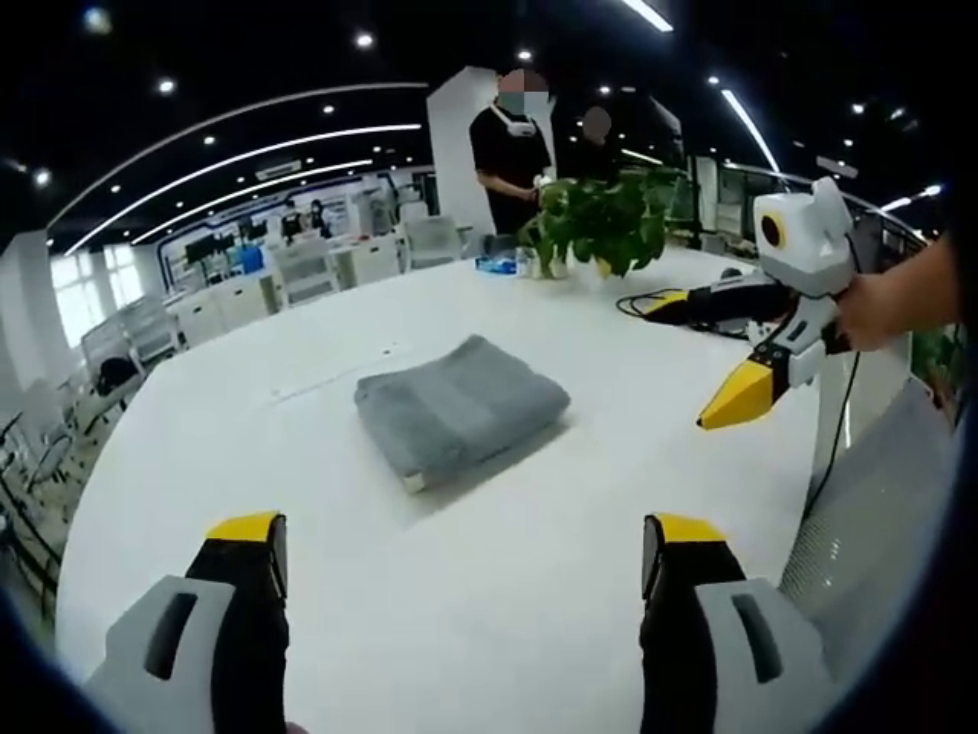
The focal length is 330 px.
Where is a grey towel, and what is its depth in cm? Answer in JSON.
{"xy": [459, 410], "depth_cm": 31.0}
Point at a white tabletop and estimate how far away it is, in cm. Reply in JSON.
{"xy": [459, 612], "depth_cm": 17.3}
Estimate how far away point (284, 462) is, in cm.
30.9
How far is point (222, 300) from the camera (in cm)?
196.3
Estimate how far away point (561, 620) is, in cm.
16.0
